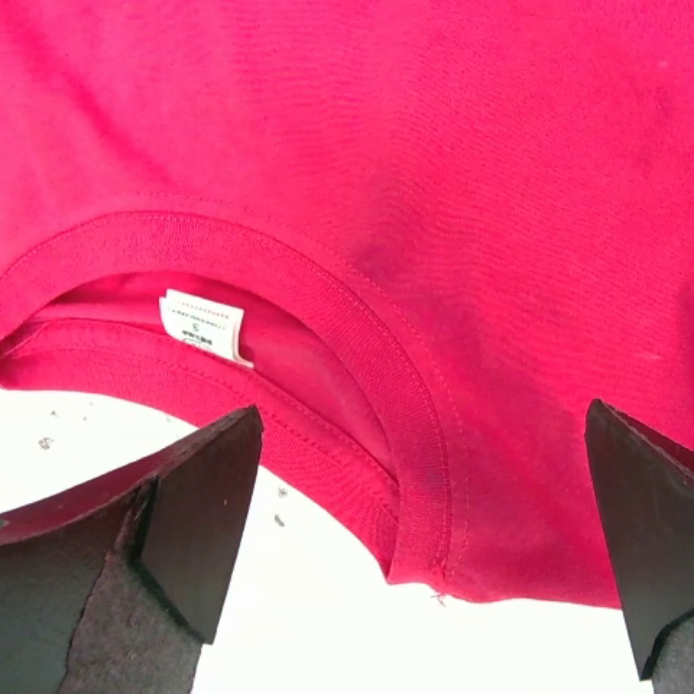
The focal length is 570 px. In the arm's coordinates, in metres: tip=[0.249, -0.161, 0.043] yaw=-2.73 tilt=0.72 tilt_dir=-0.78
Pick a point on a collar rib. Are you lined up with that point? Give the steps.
Collar rib: pixel (417, 434)
Spot straight below the gripper: (450, 390)
Gap right in the picture: about -0.010 m
Gap up in the picture: about -0.016 m
Picture right, in the arm's axes = (cos(yaw), sin(yaw)) = (cos(-2.73), sin(-2.73)) = (-0.916, -0.400)
Picture up, in the arm's axes = (-sin(yaw), cos(yaw)) = (0.400, -0.916)
Move = gap right * picture right + gap up * picture up = -0.010 * (-0.916, -0.400) + (-0.016) * (0.400, -0.916) = (0.003, 0.019) m
New position = tip + move = (0.249, -0.161) + (0.003, 0.019) = (0.252, -0.142) m
Distance to move = sqrt(0.003^2 + 0.019^2) = 0.019 m
Lined up (within 0.02 m)? 0.019 < 0.02, so yes
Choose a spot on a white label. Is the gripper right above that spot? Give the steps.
White label: pixel (206, 326)
Spot straight below the gripper: (450, 390)
Gap right in the picture: about -0.082 m
Gap up in the picture: about 0.017 m
Picture right, in the arm's axes = (cos(yaw), sin(yaw)) = (cos(-2.73), sin(-2.73)) = (-0.916, -0.400)
Picture up, in the arm's axes = (-sin(yaw), cos(yaw)) = (0.400, -0.916)
Move = gap right * picture right + gap up * picture up = -0.082 * (-0.916, -0.400) + 0.017 * (0.400, -0.916) = (0.082, 0.017) m
New position = tip + move = (0.249, -0.161) + (0.082, 0.017) = (0.331, -0.144) m
Distance to move = sqrt(0.082^2 + 0.017^2) = 0.084 m
Lined up (within 0.02 m)? 0.084 >= 0.02, so no
